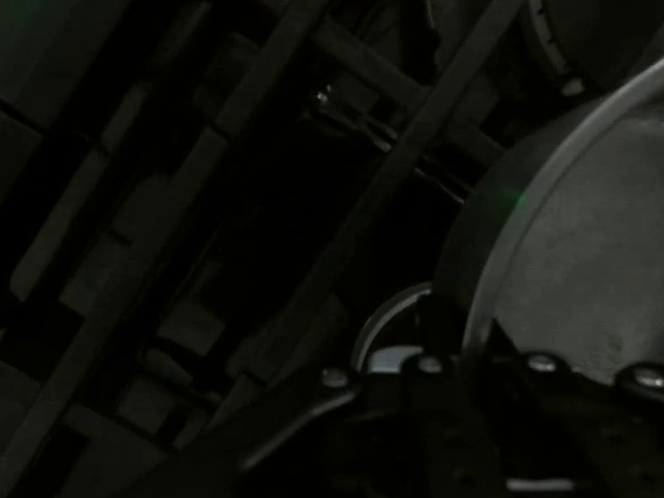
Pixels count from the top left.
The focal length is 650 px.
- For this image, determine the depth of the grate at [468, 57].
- 8.2 in
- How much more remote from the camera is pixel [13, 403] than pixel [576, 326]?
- 1.6 in
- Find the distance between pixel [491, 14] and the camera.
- 8.1 in
